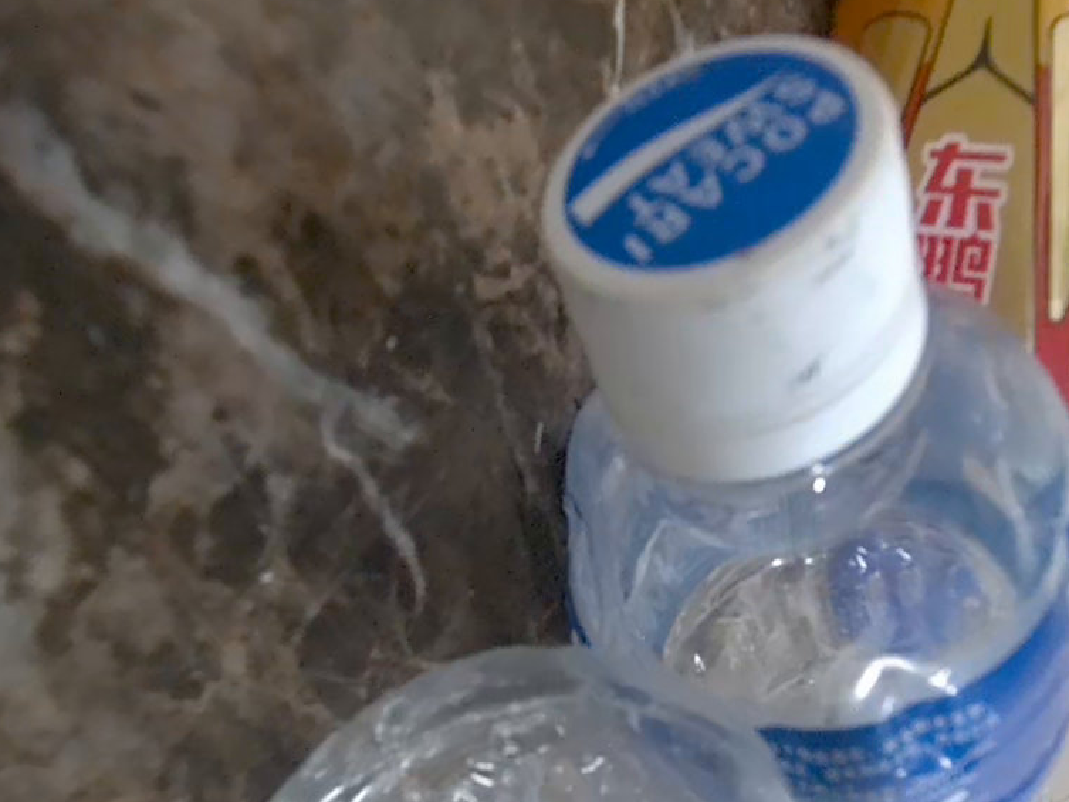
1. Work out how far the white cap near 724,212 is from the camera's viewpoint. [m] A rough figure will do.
0.07 m.
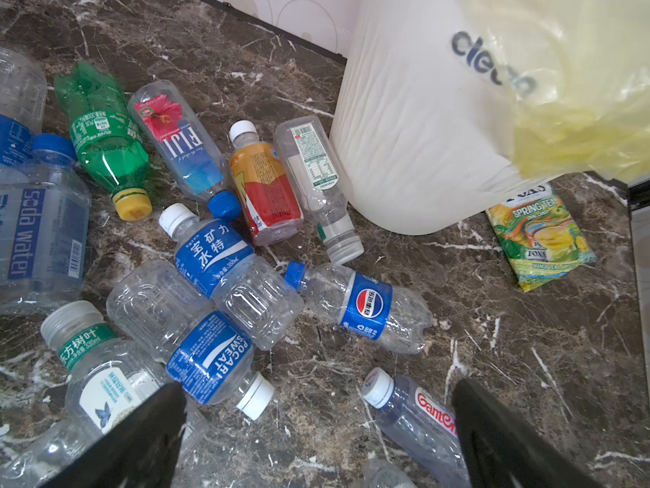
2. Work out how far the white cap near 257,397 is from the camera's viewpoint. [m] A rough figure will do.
0.24 m.
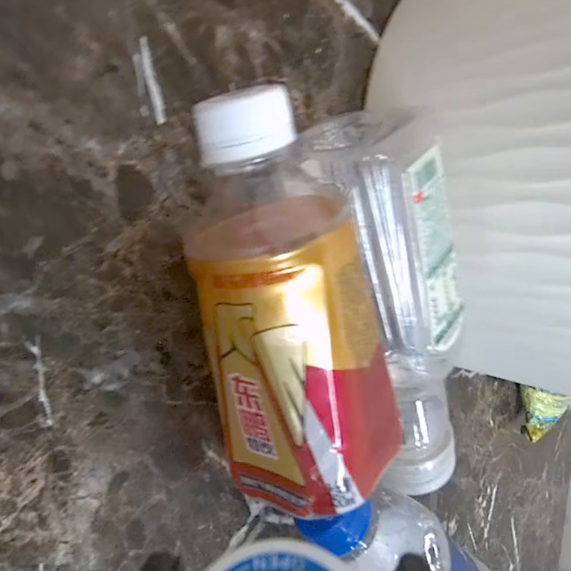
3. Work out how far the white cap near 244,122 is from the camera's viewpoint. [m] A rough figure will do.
0.18 m.
